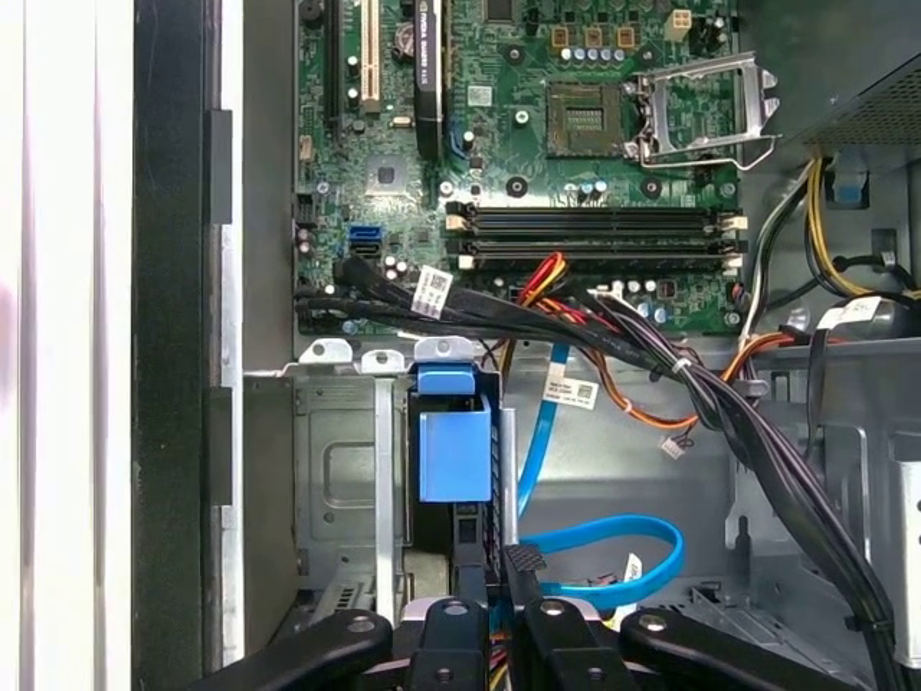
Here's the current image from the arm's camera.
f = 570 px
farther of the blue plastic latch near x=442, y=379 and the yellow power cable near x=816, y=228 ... yellow power cable
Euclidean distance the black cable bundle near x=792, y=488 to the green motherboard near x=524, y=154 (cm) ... 21
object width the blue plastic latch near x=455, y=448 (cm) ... 2
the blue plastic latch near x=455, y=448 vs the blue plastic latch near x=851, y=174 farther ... blue plastic latch near x=851, y=174
